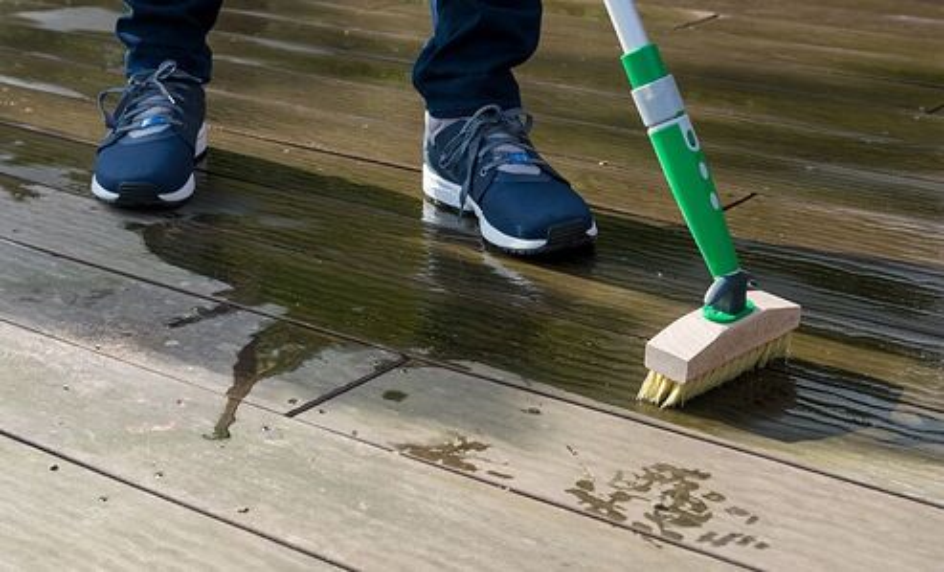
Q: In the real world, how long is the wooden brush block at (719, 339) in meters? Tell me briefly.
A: About 0.18 metres, I think.
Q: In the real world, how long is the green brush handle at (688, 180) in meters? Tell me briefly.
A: About 0.32 metres, I think.
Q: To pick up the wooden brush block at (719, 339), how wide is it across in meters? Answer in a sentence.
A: My estimate is 0.07 metres.
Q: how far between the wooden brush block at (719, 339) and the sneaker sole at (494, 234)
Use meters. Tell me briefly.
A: approx 0.56 metres
